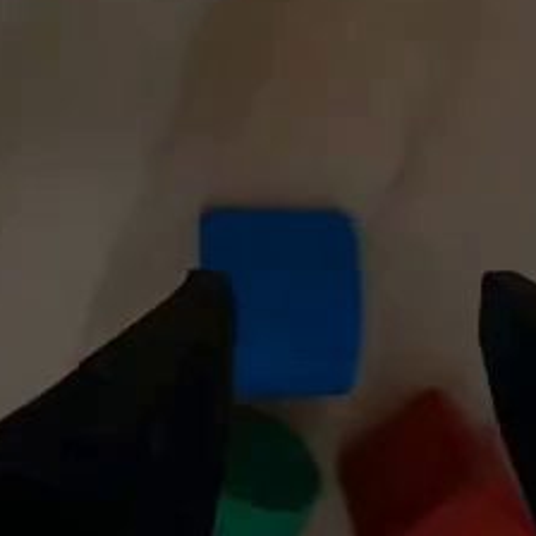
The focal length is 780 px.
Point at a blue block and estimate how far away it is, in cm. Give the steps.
Position in the image: (285, 250)
Edges: (279, 209), (279, 396)
Apparent span = 396 - 209 = 187 px
Real span ≈ 3.5 cm
Depth = focal length * real span / apparent span = 780 * 3.5 / 187 = 14.6 cm
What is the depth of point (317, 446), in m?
0.178
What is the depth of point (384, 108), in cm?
15.4
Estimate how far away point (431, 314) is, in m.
0.171
